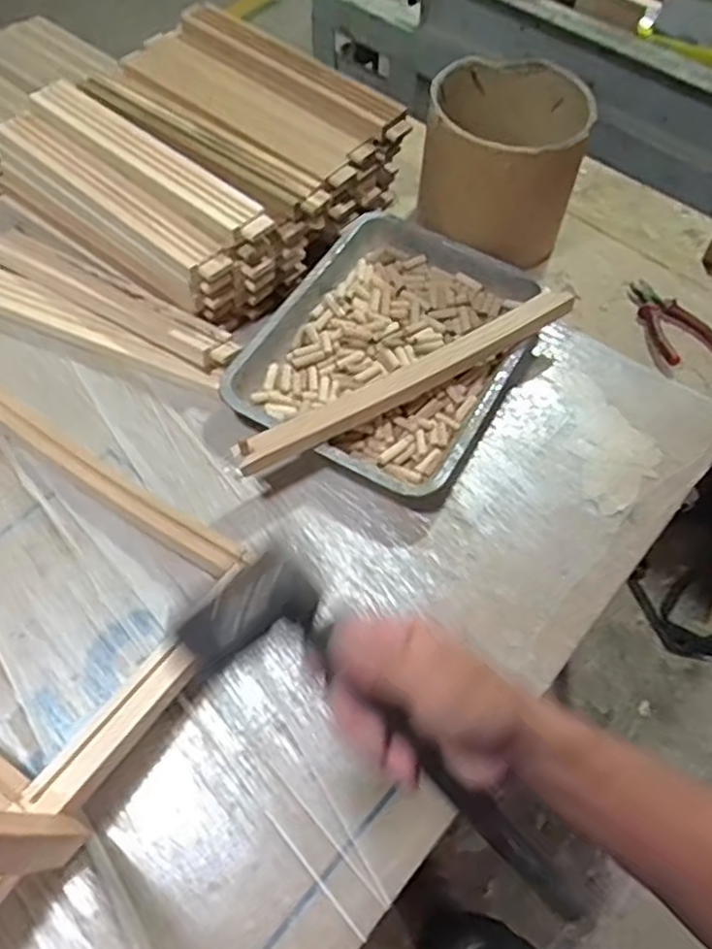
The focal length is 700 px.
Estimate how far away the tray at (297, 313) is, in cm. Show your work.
Edge pixels: (280, 304), (495, 413)
True size: about 30.6 cm
Size in the image = sqrt((495 - 280)^2 + (413 - 304)^2) = 241 px
Distance = focal length * true size / size in the image = 700 * 30.6 / 241 = 88.9 cm
